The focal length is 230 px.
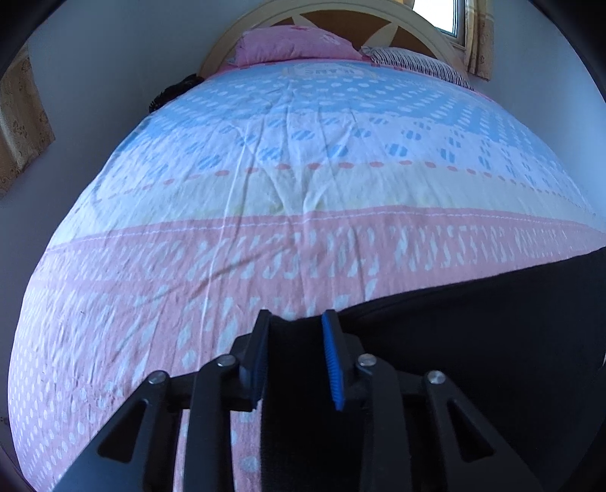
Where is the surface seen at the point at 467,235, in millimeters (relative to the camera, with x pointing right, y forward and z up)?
(144, 155, 18)

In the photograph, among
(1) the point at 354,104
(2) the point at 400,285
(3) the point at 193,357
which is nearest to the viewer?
(3) the point at 193,357

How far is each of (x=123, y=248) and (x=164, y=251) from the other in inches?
2.10

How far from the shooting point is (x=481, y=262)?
0.461 feet

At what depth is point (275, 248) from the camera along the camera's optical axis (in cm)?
15.9

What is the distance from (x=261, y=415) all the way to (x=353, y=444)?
0.048 metres

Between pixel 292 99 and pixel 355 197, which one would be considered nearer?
pixel 355 197

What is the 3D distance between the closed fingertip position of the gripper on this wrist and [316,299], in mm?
17

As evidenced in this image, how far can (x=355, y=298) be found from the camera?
0.135 meters

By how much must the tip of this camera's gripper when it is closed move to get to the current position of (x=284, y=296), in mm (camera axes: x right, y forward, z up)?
(-7, 7, 12)

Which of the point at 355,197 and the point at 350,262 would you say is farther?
the point at 355,197

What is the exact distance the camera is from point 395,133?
0.257 meters

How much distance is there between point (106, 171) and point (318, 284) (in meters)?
0.398

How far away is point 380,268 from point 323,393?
0.285 ft

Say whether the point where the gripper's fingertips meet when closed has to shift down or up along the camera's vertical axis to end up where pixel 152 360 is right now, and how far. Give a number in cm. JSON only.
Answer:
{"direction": "down", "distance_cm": 2.9}

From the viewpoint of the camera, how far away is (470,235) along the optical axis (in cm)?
15.5

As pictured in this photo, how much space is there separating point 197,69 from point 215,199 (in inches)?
63.43

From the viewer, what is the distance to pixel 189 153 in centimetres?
25.5

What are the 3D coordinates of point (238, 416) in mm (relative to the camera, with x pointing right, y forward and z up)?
(-30, 97, -82)

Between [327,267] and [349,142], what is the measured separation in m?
0.173

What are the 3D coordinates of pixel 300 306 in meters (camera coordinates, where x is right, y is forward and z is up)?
(0.003, 0.134, -0.029)

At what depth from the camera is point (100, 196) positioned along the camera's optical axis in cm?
22.7

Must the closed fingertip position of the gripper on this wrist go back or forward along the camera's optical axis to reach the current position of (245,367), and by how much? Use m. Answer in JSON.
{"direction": "back", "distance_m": 0.058}

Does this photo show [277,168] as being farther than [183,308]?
Yes

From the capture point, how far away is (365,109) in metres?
0.315

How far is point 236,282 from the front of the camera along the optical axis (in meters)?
0.145

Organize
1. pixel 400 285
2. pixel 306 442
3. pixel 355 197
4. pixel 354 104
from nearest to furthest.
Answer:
pixel 306 442 → pixel 400 285 → pixel 355 197 → pixel 354 104
